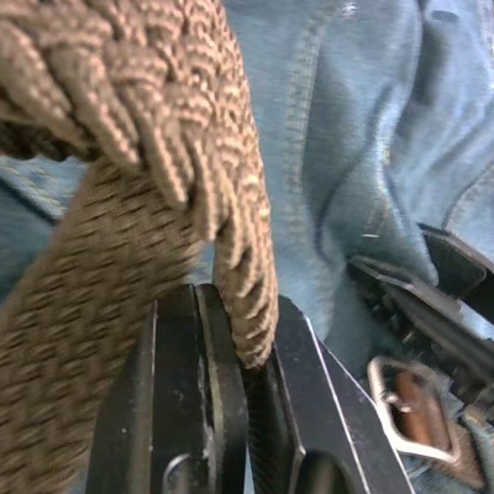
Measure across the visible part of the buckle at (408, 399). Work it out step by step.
Actual size ≈ 4.2 cm
Edges: (398, 360), (425, 457)
Apparent size = sqrt((425 - 398)^2 + (457 - 360)^2) = 101 px
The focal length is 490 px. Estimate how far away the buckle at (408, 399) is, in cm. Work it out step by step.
Depth = focal length * actual size / apparent size = 490 * 4.2 / 101 = 20.4 cm
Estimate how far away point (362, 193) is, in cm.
21.2
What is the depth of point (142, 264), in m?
0.094
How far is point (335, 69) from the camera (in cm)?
21.0
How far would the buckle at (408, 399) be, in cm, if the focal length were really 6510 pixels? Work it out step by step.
Depth = focal length * actual size / apparent size = 6510 * 4.2 / 101 = 270.7 cm
